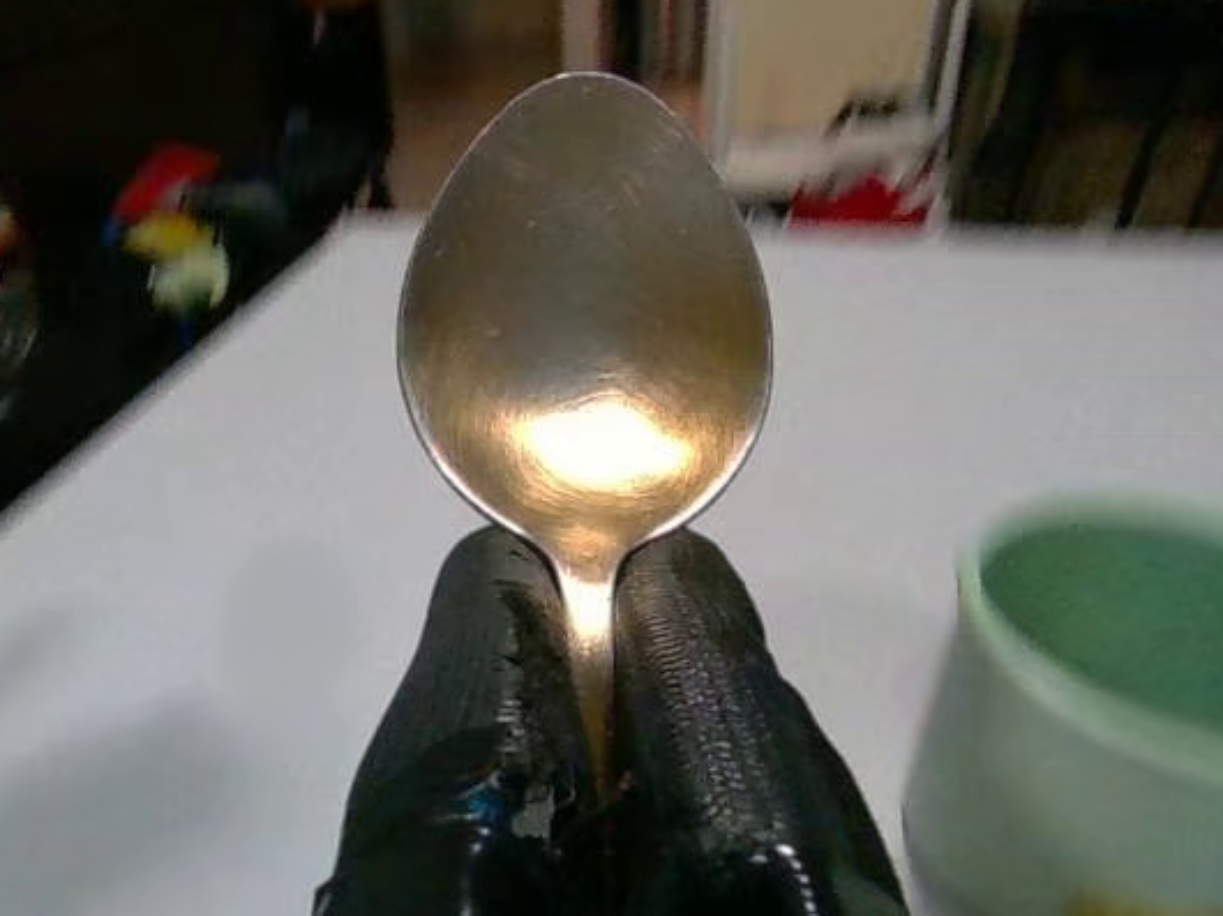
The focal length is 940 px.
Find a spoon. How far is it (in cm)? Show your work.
Location: (587, 324)
Edges: (459, 492), (772, 330)
Apparent size = √((772 - 459)² + (492 - 330)²) = 352 px
Physical size ≈ 4.2 cm
Distance from the camera = focal length × physical size / apparent size = 940 × 4.2 / 352 = 11.2 cm
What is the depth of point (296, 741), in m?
0.28
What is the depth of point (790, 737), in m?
0.06
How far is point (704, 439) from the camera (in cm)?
10.8
